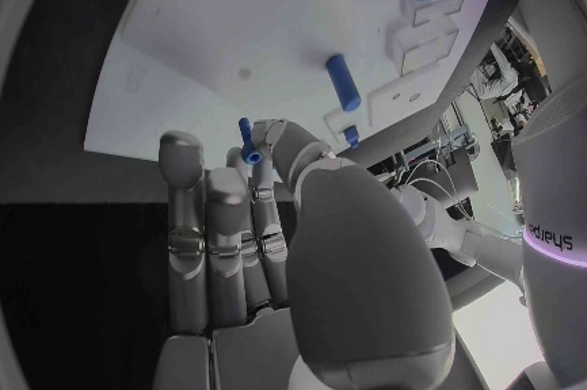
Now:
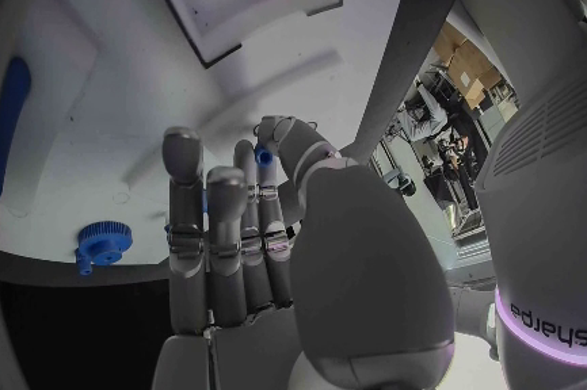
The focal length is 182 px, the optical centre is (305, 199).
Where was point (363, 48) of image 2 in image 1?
[449, 57]
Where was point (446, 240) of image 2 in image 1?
[506, 213]
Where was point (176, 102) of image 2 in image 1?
[369, 81]
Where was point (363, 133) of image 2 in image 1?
[442, 97]
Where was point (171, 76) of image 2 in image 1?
[374, 71]
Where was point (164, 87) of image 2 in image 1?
[369, 75]
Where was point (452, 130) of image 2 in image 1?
[522, 94]
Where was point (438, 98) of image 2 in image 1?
[509, 56]
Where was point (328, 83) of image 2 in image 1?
[430, 74]
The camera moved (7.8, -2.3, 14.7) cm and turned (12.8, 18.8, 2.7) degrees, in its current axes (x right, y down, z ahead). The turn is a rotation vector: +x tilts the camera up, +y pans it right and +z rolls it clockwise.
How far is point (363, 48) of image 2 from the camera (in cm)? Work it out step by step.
Match in image 1: (449, 57)
Lens distortion: too large to triangulate
Estimated depth ≈ 12.3 cm
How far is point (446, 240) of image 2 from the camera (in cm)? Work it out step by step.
Match in image 1: (506, 213)
Lens distortion: too large to triangulate
Estimated depth ≈ 303.7 cm
